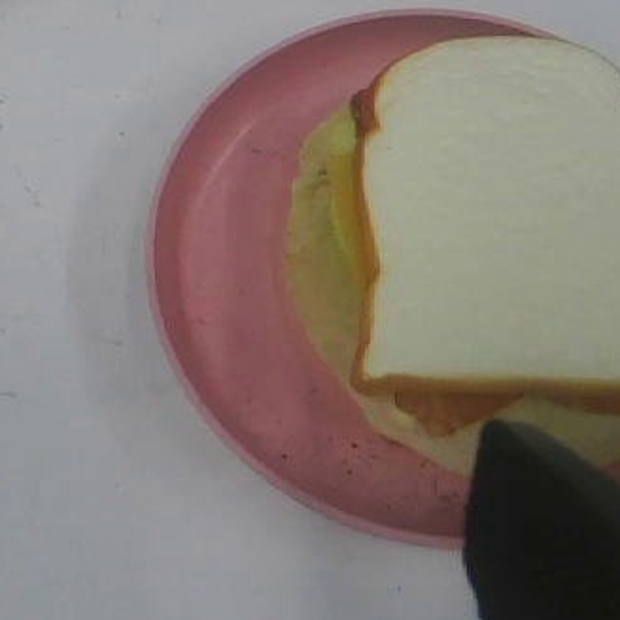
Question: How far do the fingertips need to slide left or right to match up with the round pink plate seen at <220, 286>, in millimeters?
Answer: 16 to the right

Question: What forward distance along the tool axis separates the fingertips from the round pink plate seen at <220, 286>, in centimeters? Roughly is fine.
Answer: 23

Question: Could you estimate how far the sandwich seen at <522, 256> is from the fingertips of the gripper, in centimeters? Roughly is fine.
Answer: 22

